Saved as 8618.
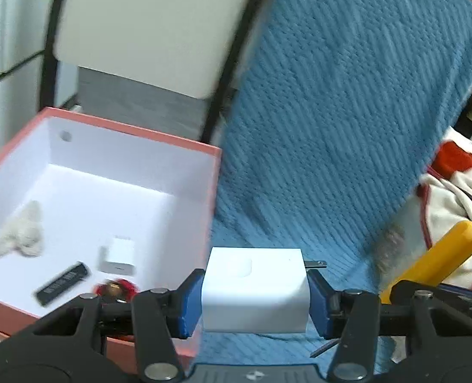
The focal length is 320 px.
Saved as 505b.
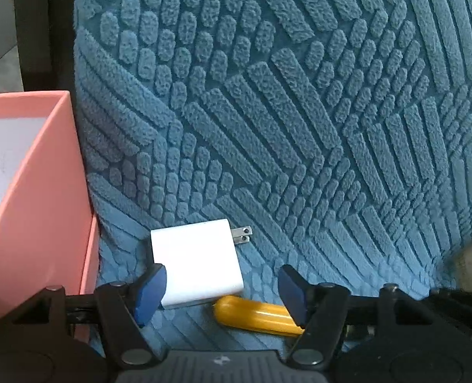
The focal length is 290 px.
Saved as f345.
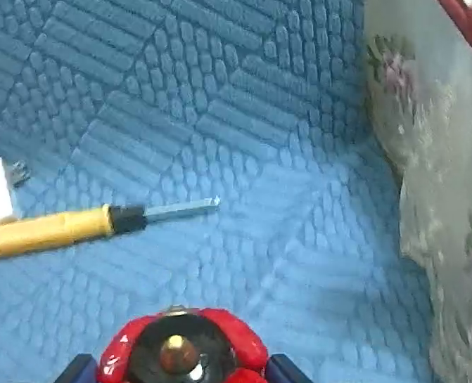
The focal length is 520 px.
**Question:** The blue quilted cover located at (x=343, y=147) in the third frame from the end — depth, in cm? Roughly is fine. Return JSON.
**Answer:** {"value_cm": 51}

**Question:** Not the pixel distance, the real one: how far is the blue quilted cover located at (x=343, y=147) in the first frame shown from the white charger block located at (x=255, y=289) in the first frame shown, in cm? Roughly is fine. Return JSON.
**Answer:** {"value_cm": 43}

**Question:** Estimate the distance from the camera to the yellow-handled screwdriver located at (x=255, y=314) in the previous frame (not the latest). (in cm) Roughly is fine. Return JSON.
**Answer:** {"value_cm": 18}

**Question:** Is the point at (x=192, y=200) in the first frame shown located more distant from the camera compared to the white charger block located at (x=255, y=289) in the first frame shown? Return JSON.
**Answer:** {"value": true}

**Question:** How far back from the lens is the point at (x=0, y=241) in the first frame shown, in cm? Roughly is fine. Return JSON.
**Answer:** {"value_cm": 35}

